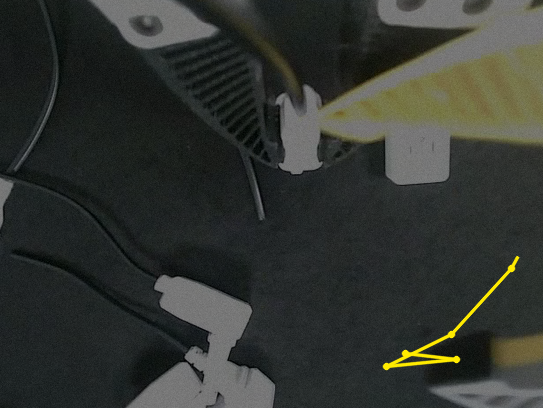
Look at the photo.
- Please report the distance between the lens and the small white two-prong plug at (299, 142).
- 0.122m
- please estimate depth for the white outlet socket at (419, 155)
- 0.215m
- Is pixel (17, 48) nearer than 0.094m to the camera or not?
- no
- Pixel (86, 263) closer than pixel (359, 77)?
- no
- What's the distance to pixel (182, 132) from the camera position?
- 0.236m
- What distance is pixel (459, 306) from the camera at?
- 0.254m
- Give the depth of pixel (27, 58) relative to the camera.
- 0.230m
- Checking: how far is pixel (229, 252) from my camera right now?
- 0.251m
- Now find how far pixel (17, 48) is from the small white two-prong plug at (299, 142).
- 0.199m
